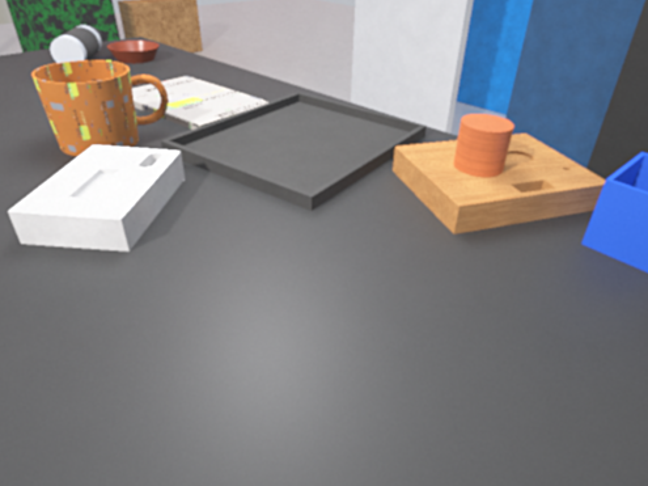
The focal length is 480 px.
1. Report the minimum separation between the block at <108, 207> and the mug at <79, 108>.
Approx. 4 cm
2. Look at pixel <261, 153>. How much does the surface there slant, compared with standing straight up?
Approx. 90 deg
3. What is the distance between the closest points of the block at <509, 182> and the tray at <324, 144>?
Approx. 2 cm
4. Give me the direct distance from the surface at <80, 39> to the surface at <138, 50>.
Approx. 12 cm
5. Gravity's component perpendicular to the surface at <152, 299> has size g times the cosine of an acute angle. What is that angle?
Approx. 0 deg
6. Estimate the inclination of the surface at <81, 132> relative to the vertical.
Approx. 4 deg
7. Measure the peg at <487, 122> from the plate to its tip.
Approx. 5 cm
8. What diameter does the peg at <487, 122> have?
Approx. 5 cm
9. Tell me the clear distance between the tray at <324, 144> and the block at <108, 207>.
Approx. 3 cm
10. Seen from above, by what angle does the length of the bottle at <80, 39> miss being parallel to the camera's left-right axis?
Approx. 86 deg
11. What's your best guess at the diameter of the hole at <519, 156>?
Approx. 3 cm
